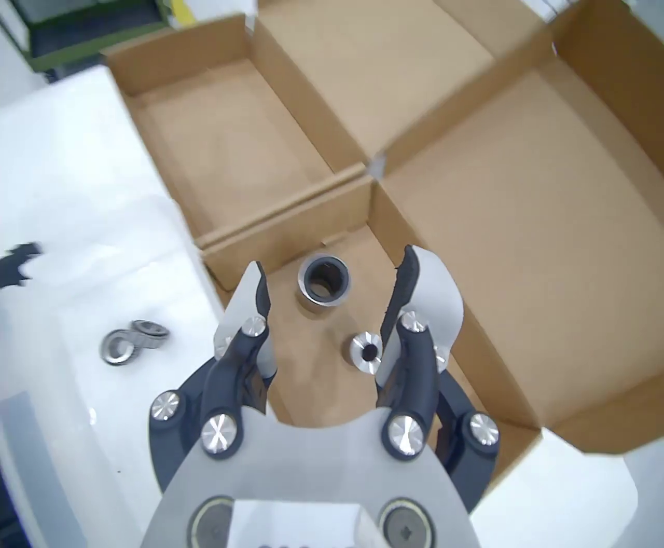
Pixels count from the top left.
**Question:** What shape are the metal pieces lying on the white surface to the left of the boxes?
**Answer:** They are ring-shaped.

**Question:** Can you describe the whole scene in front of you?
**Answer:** My gripper's two fingers are open above a cardboard box that holds a hollow metal cylinder and a smaller silver part with a hole in it. Other open, empty-looking cardboard compartments sit beside and beyond it on a white surface. To the left, two metal rings lie together, and part of a green-framed object shows in the upper left corner.

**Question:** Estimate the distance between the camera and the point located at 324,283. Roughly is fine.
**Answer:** Approximately 10 inches

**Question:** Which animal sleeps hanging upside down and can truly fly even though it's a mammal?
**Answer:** A bat

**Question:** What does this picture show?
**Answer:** A two-fingered gripper is reaching over an open cardboard box holding a couple of metal parts, with more cardboard boxes and a white surface around it.

